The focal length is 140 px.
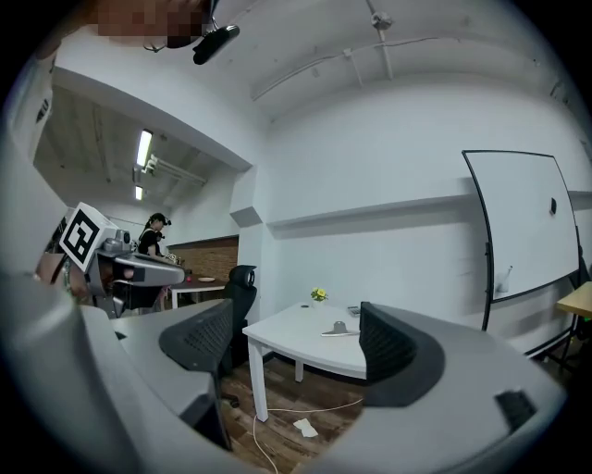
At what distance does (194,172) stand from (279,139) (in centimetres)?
241.2

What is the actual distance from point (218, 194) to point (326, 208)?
6.187ft

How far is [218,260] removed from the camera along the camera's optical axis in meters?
1.961

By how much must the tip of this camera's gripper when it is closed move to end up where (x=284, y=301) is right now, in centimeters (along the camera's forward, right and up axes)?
(114.2, -11.5, -58.2)

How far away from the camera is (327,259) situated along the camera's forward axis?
1.118 m

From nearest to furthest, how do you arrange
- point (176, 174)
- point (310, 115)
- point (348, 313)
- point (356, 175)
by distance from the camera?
1. point (348, 313)
2. point (356, 175)
3. point (310, 115)
4. point (176, 174)

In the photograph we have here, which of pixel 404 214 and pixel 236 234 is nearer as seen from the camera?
pixel 404 214

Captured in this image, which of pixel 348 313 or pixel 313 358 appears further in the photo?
pixel 348 313

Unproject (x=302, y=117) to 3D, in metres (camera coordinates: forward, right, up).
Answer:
(1.411, 0.058, 1.435)

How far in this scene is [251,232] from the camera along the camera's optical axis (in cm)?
138.2

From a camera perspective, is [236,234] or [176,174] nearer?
[236,234]

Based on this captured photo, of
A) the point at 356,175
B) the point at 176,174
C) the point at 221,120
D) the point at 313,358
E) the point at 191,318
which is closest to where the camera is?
the point at 191,318

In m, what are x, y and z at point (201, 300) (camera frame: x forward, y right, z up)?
(2.095, -1.734, -1.191)

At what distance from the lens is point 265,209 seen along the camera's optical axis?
1.363 m

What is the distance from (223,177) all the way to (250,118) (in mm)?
1098

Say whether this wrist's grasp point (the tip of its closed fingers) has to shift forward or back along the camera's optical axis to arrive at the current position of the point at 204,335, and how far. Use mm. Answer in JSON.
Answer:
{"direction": "back", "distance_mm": 52}

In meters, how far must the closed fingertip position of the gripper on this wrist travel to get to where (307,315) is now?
0.807

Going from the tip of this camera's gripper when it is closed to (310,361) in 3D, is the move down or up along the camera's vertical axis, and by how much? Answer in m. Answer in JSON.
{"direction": "down", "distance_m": 0.393}

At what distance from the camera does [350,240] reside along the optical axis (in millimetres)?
1049

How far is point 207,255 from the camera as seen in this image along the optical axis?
2.179 metres

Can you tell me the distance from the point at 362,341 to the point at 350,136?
4.625ft

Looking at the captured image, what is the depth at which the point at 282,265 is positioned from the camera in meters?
1.334

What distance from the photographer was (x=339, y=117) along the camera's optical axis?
1133 mm

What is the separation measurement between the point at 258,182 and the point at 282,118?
1160mm

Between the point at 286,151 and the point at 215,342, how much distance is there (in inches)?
65.40

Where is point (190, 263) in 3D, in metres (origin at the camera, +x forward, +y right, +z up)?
(2.577, -2.334, -0.630)

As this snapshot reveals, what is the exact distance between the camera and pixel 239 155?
1.267 meters
